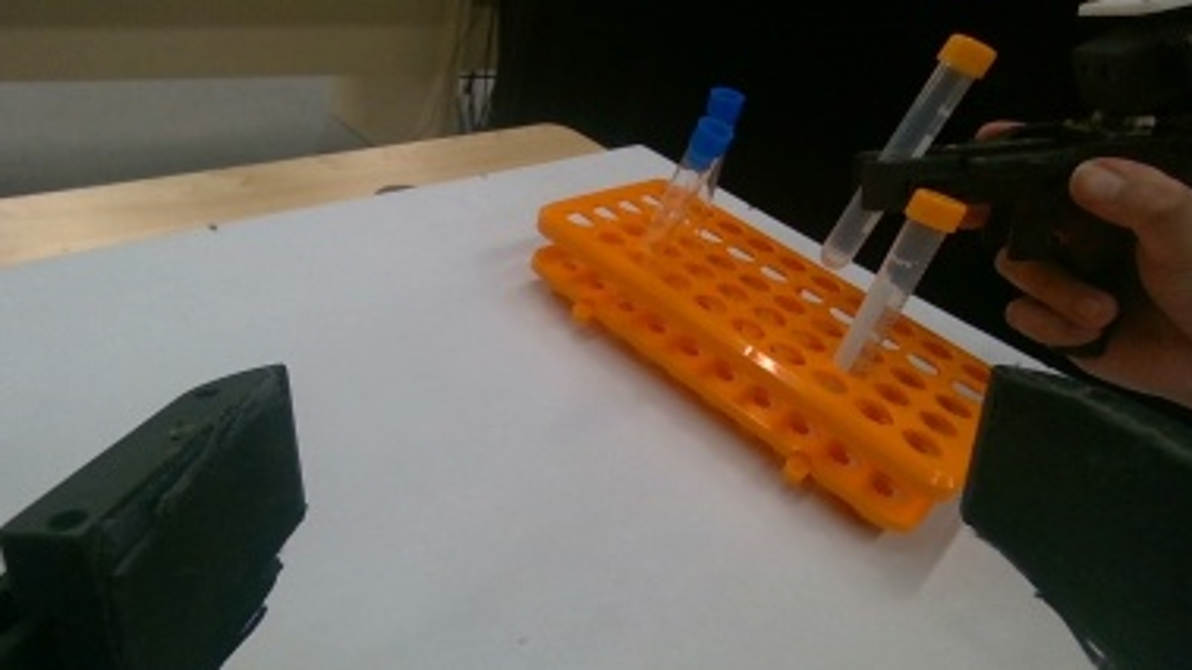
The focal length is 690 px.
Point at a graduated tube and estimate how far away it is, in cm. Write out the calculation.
Location: (935, 212)
Edge pixels: (853, 374), (942, 197)
Size in the image = √((942 - 853)² + (374 - 197)²) = 198 px
True size ≈ 8.4 cm
Distance = focal length × true size / size in the image = 690 × 8.4 / 198 = 29.3 cm
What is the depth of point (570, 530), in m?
0.271
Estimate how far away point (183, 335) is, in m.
0.304
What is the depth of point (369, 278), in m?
0.371
